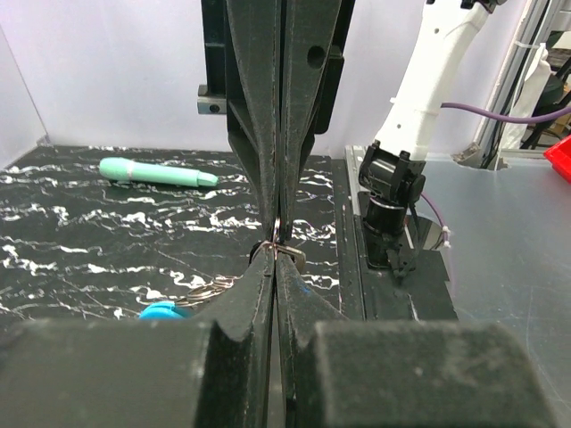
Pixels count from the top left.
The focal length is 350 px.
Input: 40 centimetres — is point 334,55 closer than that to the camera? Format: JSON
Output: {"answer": true}
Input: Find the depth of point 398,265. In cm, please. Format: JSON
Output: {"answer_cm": 51.4}
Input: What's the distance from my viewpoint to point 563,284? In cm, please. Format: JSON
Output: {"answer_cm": 49.8}
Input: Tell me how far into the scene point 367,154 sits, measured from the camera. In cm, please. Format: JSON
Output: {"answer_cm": 51.5}
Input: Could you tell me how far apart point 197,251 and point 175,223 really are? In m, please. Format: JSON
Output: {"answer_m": 0.087}
